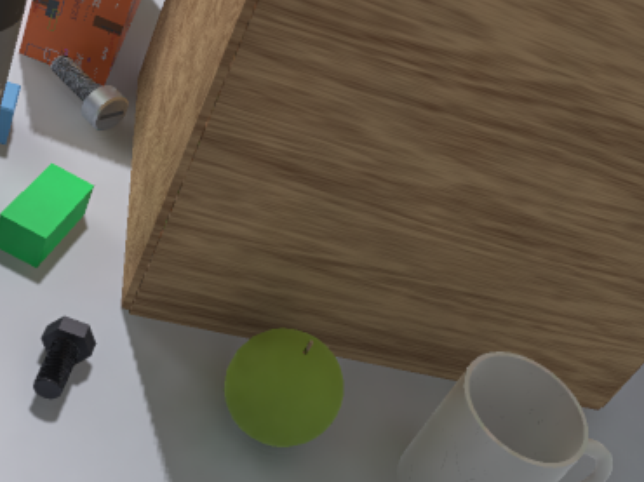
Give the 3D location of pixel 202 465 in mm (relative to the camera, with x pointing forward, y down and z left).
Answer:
(589, 126, 67)

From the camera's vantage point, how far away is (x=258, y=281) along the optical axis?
2.093 feet

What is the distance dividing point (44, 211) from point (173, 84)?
0.359 ft

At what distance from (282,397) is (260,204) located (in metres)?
0.109

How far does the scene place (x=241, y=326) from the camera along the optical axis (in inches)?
26.17

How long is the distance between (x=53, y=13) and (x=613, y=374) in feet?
1.555

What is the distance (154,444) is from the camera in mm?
587

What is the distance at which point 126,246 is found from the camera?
687 mm

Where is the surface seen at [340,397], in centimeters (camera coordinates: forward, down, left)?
(60.0, 9.0, -1.0)

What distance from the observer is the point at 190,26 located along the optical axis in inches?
25.43

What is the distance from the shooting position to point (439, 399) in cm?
70.1

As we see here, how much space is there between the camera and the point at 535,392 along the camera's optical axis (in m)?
0.632

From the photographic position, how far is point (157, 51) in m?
0.758
